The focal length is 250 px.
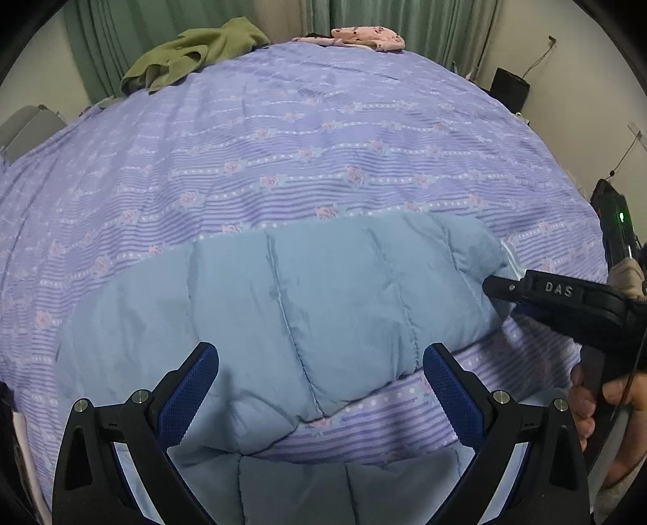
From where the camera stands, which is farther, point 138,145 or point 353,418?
point 138,145

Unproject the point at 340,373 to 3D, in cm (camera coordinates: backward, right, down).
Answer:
(-14.2, 1.2, 6.0)

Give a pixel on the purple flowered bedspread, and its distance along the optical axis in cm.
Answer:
[323,133], 27.4 cm

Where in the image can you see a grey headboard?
(24,129)

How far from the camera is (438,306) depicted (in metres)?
0.159

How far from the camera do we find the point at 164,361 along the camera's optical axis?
13.6cm

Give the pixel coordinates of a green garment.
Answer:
[189, 56]

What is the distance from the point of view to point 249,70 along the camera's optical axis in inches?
17.53

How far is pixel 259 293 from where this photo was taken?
15.8cm

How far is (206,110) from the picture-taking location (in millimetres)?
317

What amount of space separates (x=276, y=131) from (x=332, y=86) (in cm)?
20.4

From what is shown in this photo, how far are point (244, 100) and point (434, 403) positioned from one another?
18.75 inches

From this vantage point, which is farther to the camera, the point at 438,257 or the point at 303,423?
the point at 438,257

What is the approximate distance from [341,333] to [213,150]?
0.265 m

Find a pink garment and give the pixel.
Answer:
(364, 36)

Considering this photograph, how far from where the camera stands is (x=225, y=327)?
0.485 ft

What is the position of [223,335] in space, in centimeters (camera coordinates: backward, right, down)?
(-14.6, -6.1, 3.9)

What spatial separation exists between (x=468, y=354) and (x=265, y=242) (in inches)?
7.13

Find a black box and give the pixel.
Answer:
(509, 89)

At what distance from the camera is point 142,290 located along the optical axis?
155 millimetres

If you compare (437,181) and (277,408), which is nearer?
(277,408)

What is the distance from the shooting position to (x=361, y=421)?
14.4 cm
